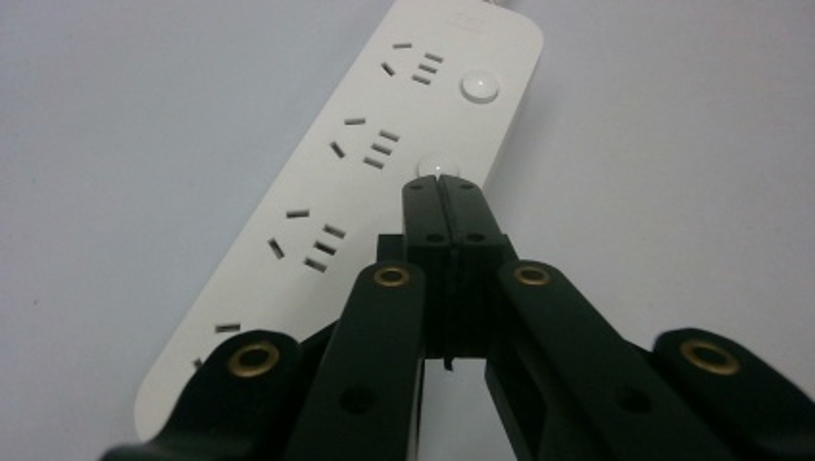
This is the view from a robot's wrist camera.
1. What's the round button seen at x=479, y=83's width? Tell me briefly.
Around 15 mm across.
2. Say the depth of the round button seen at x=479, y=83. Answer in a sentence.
The round button seen at x=479, y=83 sits about 168 mm away.
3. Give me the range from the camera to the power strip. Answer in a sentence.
It's about 163 mm away.
